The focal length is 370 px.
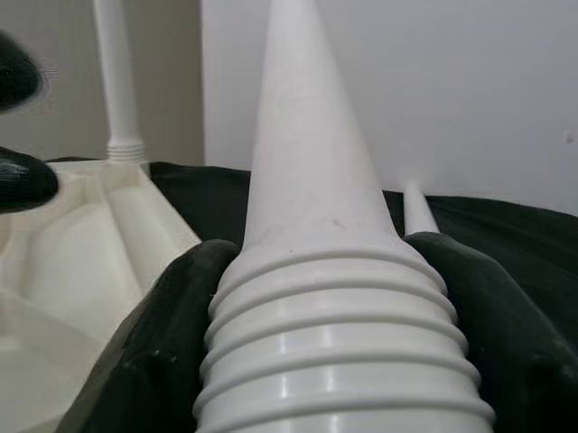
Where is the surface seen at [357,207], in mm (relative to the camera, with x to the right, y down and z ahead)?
(14, -1, 73)

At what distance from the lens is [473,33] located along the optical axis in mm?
418

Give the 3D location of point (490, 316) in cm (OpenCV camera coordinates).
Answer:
(3.4, 1.8, 6.2)

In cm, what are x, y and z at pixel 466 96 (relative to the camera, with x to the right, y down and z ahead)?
(21.1, -13.6, 43.3)

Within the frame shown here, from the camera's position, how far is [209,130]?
562 mm

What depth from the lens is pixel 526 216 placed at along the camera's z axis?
0.403 metres

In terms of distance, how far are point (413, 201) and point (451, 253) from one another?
14.96 inches

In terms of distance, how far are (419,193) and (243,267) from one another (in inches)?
17.03

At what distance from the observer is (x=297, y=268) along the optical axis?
0.201ft

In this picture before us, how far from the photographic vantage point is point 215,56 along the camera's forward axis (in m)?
0.533

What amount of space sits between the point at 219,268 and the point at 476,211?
412 mm

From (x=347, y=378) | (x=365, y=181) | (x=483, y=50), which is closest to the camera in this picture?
(x=347, y=378)

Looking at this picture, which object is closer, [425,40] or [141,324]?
[141,324]

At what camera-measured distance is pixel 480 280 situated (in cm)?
6.6

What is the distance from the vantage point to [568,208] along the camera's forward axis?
0.419m

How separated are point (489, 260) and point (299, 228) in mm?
37

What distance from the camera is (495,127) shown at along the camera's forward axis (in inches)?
16.90

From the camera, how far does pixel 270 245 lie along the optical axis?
0.067 metres

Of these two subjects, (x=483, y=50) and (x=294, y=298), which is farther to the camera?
(x=483, y=50)

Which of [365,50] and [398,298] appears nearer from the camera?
[398,298]

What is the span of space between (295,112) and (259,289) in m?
0.053

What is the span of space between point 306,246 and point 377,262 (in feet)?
0.041

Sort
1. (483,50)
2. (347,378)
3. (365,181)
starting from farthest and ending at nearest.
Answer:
1. (483,50)
2. (365,181)
3. (347,378)
